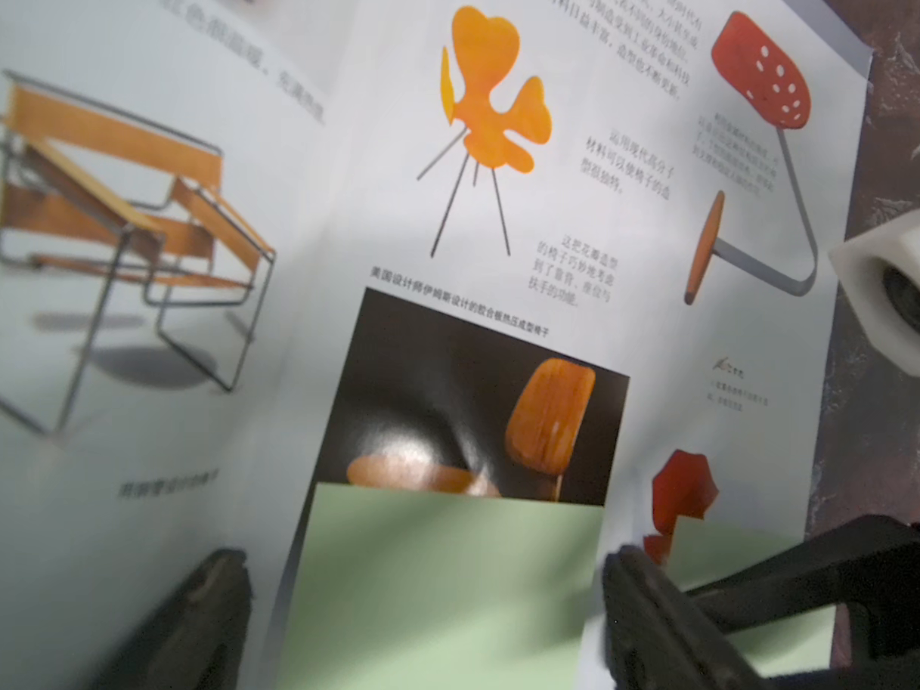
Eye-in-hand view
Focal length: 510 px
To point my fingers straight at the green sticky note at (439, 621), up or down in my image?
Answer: Head down to aim at the green sticky note at (439, 621).
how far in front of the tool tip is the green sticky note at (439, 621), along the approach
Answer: Estimated 8 millimeters.
